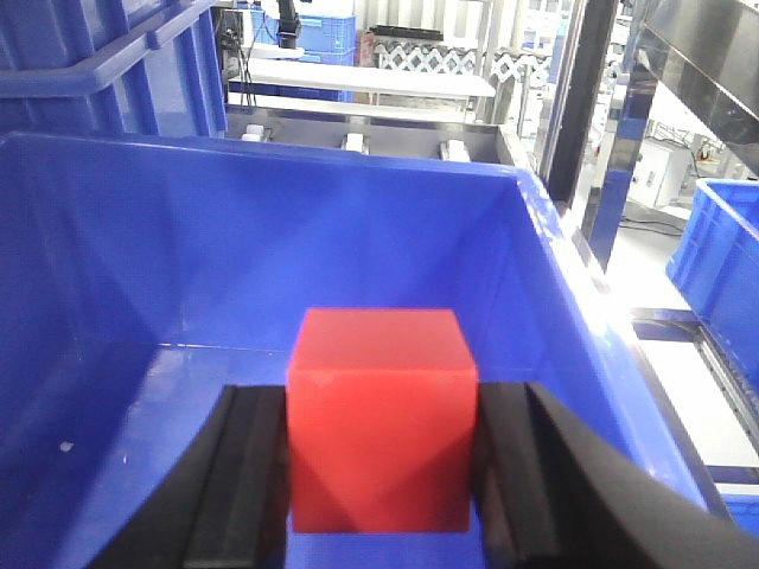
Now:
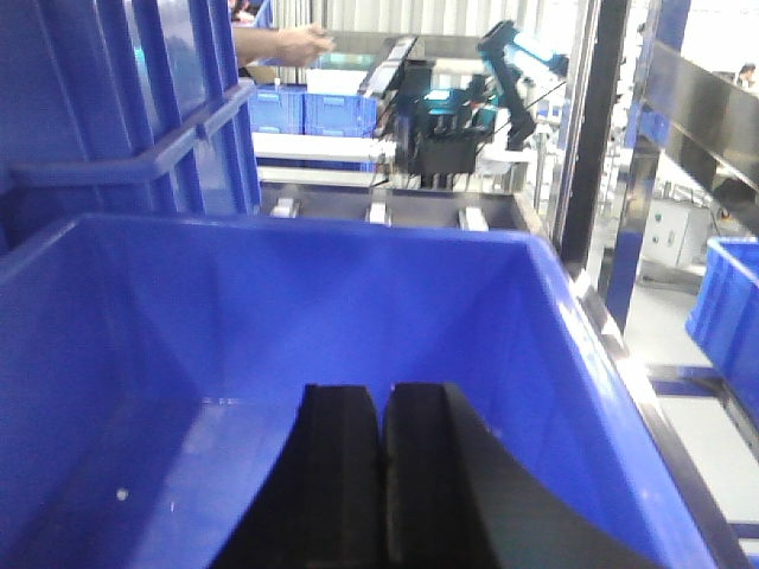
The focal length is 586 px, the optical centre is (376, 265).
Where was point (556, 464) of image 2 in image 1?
hidden
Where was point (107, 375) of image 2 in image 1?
[49, 315]
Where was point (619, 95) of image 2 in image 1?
[618, 19]
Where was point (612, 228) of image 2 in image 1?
[600, 166]
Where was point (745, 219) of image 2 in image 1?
[748, 157]
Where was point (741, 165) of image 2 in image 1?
[748, 97]
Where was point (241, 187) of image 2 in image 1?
[203, 109]
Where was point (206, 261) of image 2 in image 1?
[157, 190]
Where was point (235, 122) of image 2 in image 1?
[194, 32]
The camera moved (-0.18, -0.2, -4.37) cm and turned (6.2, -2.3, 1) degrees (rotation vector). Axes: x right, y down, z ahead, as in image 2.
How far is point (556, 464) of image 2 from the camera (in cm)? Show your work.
In image 1: hidden, so can't triangulate
Depth ~ 32.3 cm
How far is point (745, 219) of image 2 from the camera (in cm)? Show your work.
In image 1: (748, 157)
Lens distortion: small
Without the rotation = (748, 157) rotated by (-6.2, 2.3, -1) degrees = (775, 213)
Parallax in x = 775 - 745 = 30 px
Pixels from centre = 775 - 376 = 399 px
Depth = (focal length * move right - pixels from centre * move ahead) / parallax = (586 * (-0.18) - 399 * (-4.37)) / 30 = (-105.48 - (-1743.63)) / 30 = 1638.15 / 30 = 54.6 cm
